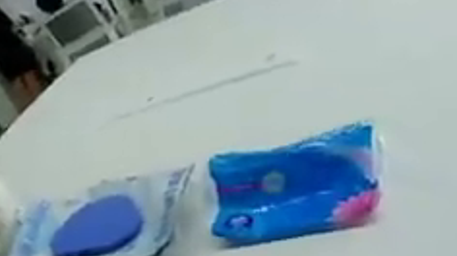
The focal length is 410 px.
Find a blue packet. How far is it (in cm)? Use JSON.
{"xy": [295, 185], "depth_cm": 30.7}
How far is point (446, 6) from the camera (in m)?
0.459
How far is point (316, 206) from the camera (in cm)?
28.8
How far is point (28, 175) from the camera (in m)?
0.632
